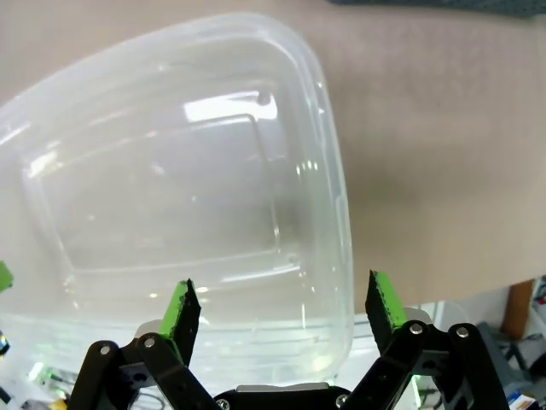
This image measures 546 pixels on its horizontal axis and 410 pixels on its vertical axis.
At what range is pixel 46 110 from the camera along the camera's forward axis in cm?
22.5

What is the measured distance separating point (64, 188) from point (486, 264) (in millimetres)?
411

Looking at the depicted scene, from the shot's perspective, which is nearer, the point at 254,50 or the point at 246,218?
the point at 254,50

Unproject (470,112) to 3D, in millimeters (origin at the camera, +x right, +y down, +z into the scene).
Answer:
(154, -77, 199)

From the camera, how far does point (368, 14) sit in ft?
0.602

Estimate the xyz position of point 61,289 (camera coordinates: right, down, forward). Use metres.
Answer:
(-0.251, 0.093, 0.299)

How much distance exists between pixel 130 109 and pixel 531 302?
1.868m

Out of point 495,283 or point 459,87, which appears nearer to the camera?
point 459,87

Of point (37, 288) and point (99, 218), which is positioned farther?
point (37, 288)

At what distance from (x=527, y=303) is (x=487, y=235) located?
5.080ft

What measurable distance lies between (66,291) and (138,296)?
107 mm

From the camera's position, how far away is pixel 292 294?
267 mm

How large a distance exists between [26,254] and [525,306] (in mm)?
1912

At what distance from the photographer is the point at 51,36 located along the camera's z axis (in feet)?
0.655

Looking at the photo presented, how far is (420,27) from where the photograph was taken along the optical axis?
0.596 ft

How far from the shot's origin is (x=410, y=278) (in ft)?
0.832

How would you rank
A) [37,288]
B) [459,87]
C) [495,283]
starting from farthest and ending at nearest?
1. [37,288]
2. [495,283]
3. [459,87]

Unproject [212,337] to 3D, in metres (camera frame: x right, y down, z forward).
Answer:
(-0.063, 0.130, 0.296)

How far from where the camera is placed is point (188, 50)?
0.203 m

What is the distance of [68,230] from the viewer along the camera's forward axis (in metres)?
0.268

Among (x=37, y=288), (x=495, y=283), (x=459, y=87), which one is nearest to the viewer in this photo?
(x=459, y=87)

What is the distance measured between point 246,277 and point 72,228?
183 mm

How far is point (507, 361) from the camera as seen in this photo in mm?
1131
